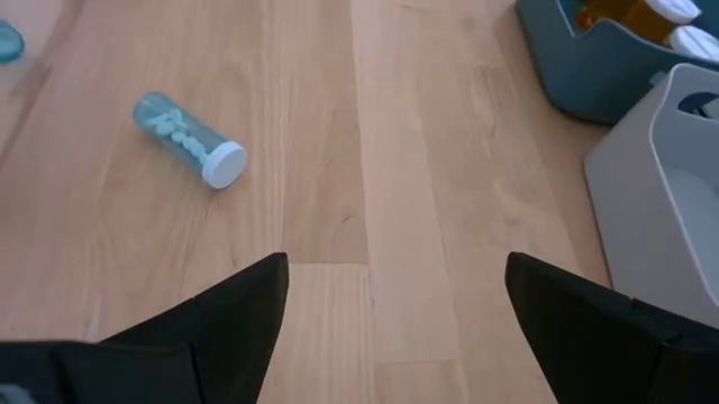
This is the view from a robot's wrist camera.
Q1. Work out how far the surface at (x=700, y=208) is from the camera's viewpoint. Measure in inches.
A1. About 11.1 inches.

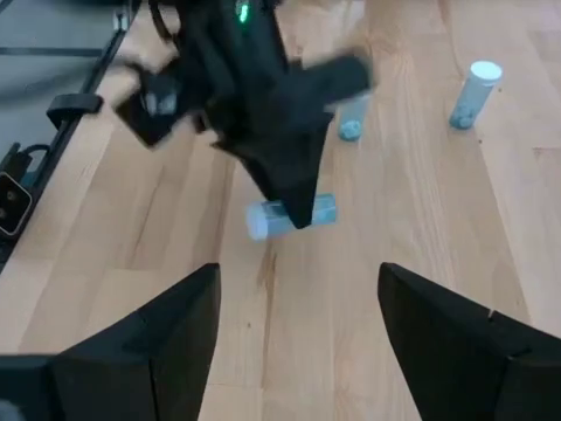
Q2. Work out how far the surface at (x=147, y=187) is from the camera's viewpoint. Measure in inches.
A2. About 14.0 inches.

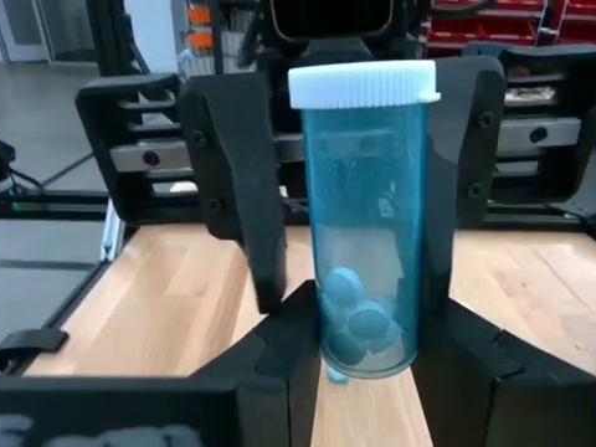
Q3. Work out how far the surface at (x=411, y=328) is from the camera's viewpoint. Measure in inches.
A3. About 3.4 inches.

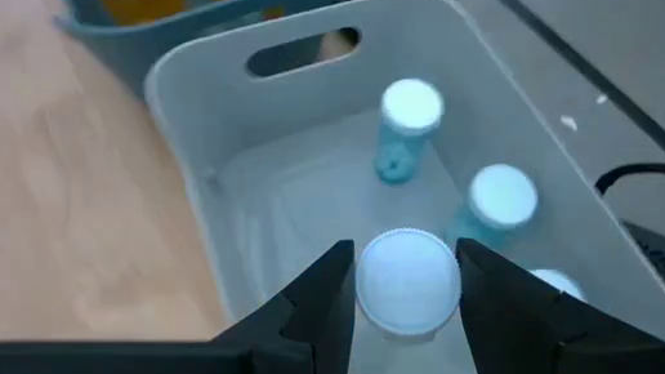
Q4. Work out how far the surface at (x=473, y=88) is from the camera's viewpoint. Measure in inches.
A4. About 7.4 inches.

